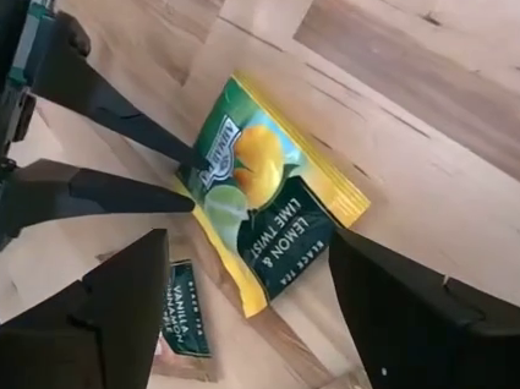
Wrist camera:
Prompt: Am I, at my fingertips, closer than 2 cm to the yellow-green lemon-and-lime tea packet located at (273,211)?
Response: no

